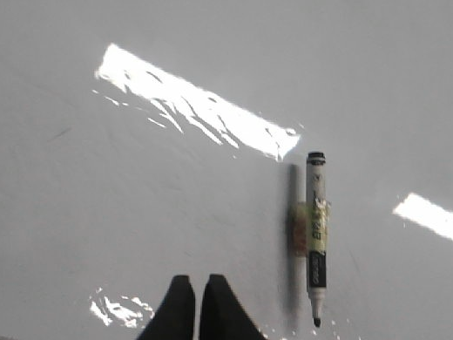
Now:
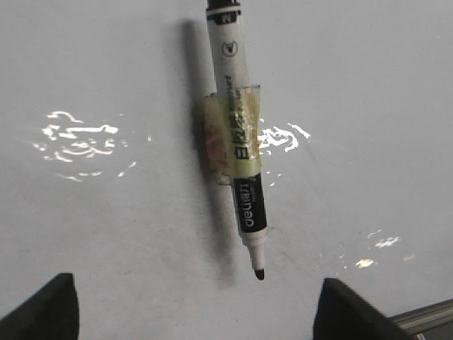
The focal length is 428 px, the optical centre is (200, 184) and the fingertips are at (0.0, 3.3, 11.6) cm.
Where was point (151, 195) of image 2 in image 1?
[256, 251]
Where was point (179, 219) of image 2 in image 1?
[269, 273]
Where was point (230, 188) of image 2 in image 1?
[305, 258]
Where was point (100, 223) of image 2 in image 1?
[227, 256]
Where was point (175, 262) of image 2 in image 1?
[262, 301]
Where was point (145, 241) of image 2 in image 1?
[248, 278]
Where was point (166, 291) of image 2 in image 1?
[253, 318]
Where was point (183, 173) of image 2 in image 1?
[276, 245]
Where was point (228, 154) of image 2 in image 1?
[308, 235]
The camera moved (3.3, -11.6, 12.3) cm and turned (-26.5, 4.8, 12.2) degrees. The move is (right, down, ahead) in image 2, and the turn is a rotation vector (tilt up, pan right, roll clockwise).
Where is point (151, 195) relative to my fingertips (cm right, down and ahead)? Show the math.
In image 1: (256, 251)
Lens distortion: small
With the camera's turn undone = (256, 251) rotated by (26.5, -4.8, -12.2) degrees = (212, 40)
Disparity in y = 40 - 195 = -155 px
Pixels from centre = 40 - 184 = -144 px
Depth = (focal length * move down - pixels from centre * move ahead) / disparity = (428 * (-11.6) - (-144) * 12.3) / (-155) = (-4964.8 - (-1771.2)) / (-155) = -3193.6 / (-155) = 20.6 cm
Right of the camera = (x - centre x) * depth / focal length = (151 - 200) * 20.6 / 428 = -2.4 cm
Down from the camera = (y - centre y) * depth / focal length = (195 - 184) * 20.6 / 428 = 0.5 cm
Offset = (right, down, depth) - fingertips = (-2.4, 0.5, 20.6) - (0.0, 3.3, 11.6) = (-2.4, -2.8, 9.0) cm
Between the fingers? no
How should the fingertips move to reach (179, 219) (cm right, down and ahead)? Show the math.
In image 1: (269, 273)
Lens distortion: small
With the camera's turn undone = (269, 273) rotated by (26.5, -4.8, -12.2) degrees = (229, 60)
Disparity in y = 60 - 219 = -159 px
Pixels from centre = 60 - 184 = -124 px
Depth = (focal length * move down - pixels from centre * move ahead) / disparity = (428 * (-11.6) - (-124) * 12.3) / (-159) = (-4964.8 - (-1525.2)) / (-159) = -3439.6 / (-159) = 21.6 cm
Right of the camera = (x - centre x) * depth / focal length = (179 - 200) * 21.6 / 428 = -1.1 cm
Down from the camera = (y - centre y) * depth / focal length = (219 - 184) * 21.6 / 428 = 1.8 cm
Offset = (right, down, depth) - fingertips = (-1.1, 1.8, 21.6) - (0.0, 3.3, 11.6) = (-1.1, -1.5, 10.0) cm
Between the fingers? no
